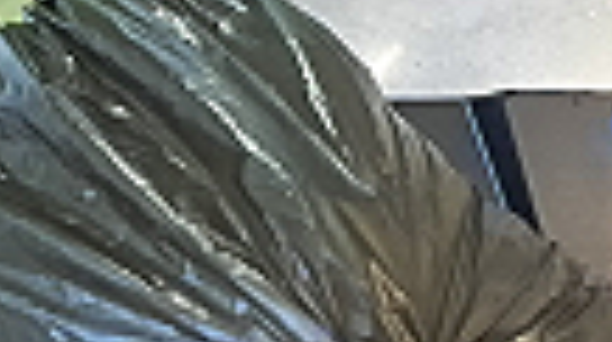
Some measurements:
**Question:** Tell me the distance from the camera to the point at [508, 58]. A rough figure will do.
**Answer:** About 1.00 m.

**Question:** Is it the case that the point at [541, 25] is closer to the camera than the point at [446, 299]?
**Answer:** Nope.

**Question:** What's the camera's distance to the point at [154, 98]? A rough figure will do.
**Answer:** About 0.16 m.

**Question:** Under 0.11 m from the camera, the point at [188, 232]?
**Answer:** Nope.

